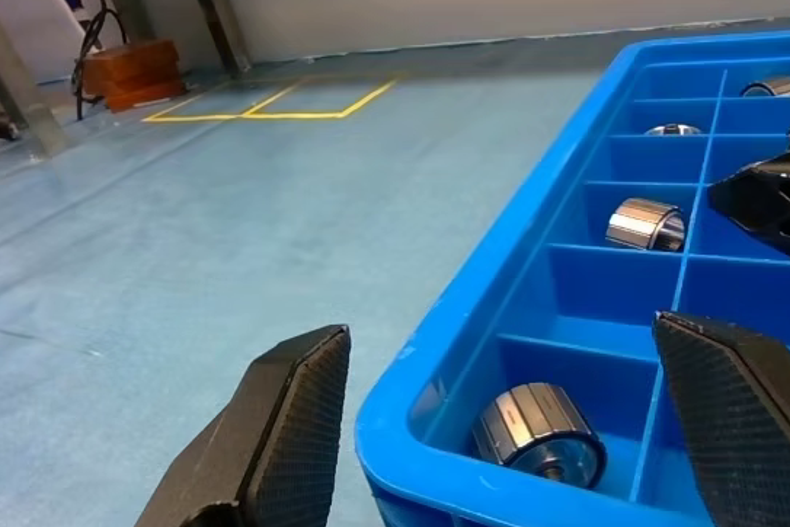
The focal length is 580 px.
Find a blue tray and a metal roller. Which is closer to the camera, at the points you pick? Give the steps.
Blue tray: at (550, 304), depth ~ 22.4 cm
Metal roller: at (533, 433), depth ~ 14.9 cm
Compare the depths: 14.9 < 22.4
Closer: metal roller
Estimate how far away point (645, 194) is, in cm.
24.4
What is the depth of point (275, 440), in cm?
7.0
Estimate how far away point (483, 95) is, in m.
0.548
